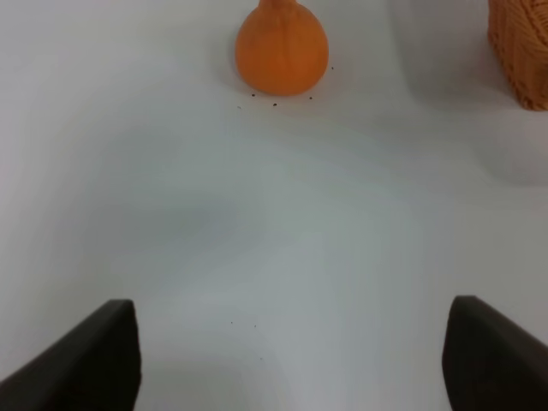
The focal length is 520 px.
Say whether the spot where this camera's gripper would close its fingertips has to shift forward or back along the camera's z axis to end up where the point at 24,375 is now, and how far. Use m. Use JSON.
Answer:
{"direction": "back", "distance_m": 0.037}

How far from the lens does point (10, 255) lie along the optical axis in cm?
40.3

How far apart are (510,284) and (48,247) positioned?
347 mm

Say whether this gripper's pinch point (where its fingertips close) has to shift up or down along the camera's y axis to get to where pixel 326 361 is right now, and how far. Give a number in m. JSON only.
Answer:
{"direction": "down", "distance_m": 0.073}

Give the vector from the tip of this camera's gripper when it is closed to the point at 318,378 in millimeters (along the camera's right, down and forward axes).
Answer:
(23, 82, 223)

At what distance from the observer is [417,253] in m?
0.391

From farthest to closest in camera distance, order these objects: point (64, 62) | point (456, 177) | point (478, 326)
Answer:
point (64, 62) → point (456, 177) → point (478, 326)

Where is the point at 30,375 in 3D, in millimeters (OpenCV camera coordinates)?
(-42, 28, 89)

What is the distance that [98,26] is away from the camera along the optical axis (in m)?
0.541

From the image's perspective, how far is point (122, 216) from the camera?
16.41 inches

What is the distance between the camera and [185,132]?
461mm

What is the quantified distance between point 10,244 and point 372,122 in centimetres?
31.3

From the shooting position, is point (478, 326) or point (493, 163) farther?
point (493, 163)

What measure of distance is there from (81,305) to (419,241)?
10.04 inches

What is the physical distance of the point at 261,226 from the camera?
0.408 meters

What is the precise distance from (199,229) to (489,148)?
0.818 ft

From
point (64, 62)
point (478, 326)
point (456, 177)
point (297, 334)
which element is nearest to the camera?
point (478, 326)

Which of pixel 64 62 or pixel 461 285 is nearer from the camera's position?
pixel 461 285

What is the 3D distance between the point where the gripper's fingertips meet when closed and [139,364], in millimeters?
37

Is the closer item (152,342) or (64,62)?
(152,342)

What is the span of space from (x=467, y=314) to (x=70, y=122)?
0.436 m

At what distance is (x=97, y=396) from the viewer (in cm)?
9.9

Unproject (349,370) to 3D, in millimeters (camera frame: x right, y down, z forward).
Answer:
(48, 108, 349)

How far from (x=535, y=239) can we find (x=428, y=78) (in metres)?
0.178

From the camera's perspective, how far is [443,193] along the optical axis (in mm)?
418

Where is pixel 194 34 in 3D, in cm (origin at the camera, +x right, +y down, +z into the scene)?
(-8.5, -17.6, 52.9)

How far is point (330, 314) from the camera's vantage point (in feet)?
1.212
